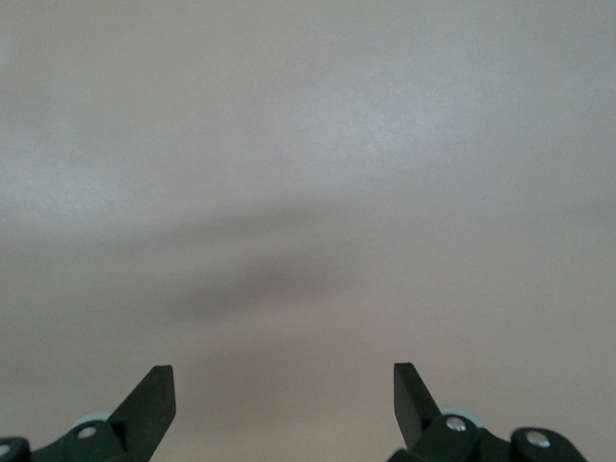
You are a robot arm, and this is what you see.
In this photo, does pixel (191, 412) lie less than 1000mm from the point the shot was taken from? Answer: Yes
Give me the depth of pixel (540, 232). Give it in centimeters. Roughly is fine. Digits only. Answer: 51
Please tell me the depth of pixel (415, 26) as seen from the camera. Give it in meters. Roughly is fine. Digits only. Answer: 0.47
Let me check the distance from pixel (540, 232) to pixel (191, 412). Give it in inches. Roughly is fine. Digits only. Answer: 23
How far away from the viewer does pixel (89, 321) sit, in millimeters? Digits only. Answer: 563
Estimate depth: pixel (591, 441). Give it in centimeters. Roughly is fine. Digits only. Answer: 56
